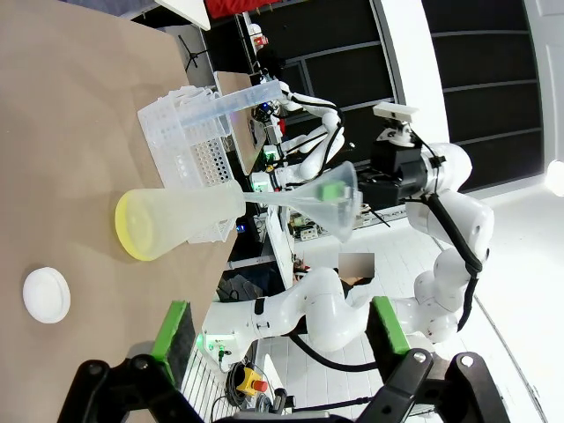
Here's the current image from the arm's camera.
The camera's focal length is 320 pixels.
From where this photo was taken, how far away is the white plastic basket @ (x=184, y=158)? 0.515 m
